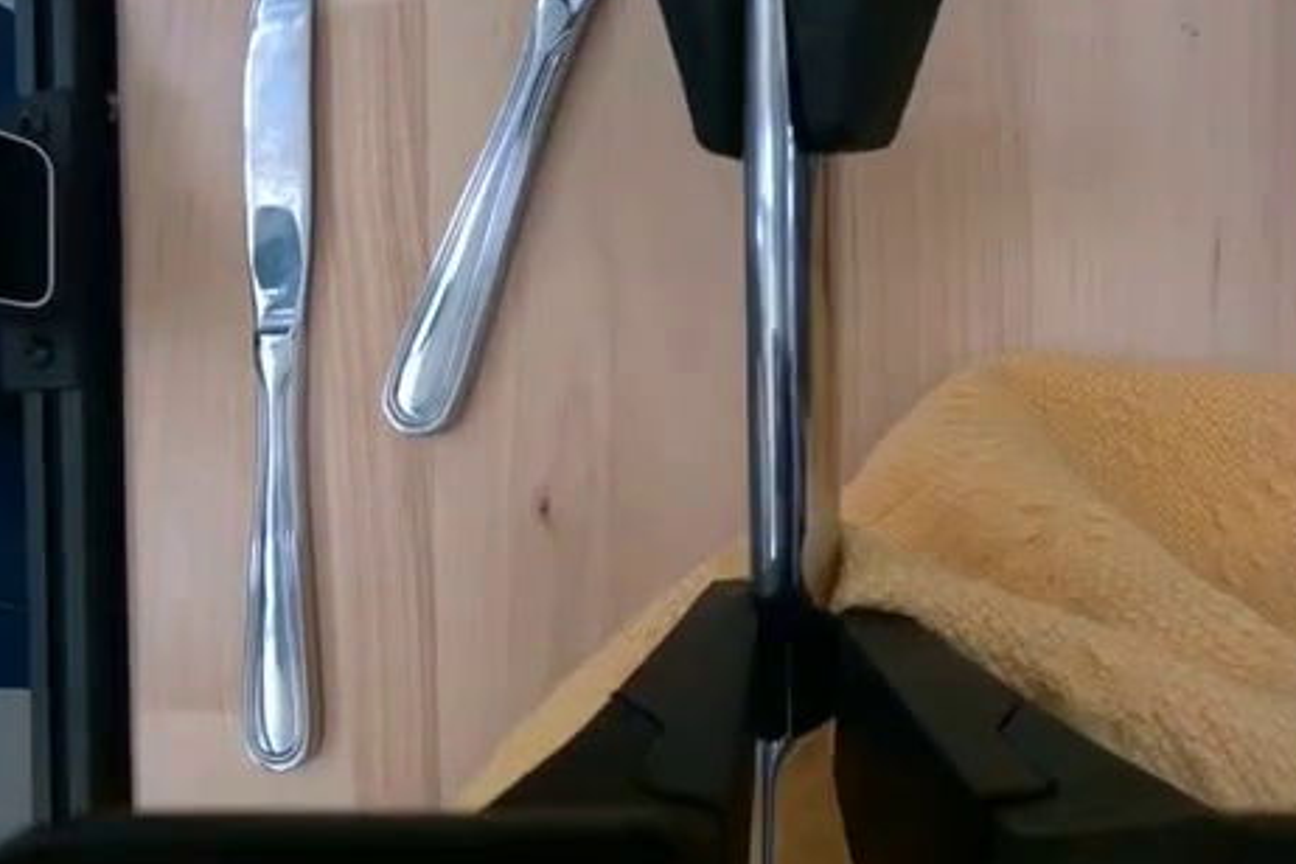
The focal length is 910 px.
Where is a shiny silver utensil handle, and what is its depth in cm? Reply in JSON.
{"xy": [276, 655], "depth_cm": 22.9}
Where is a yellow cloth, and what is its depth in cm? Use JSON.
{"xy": [1266, 568], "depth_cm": 17.1}
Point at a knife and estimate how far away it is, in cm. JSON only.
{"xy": [276, 77], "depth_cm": 22.8}
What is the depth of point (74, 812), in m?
0.24
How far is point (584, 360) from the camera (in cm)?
21.3
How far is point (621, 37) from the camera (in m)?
0.21
